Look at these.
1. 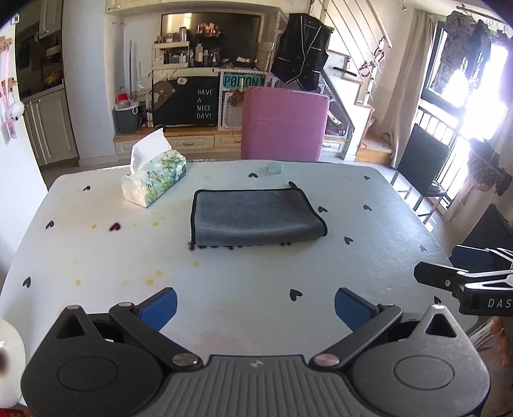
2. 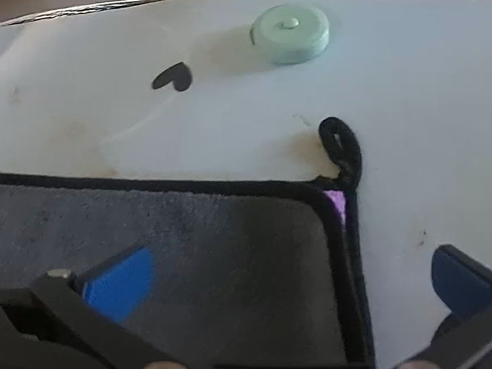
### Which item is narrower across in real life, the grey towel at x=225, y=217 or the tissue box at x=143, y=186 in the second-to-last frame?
the tissue box

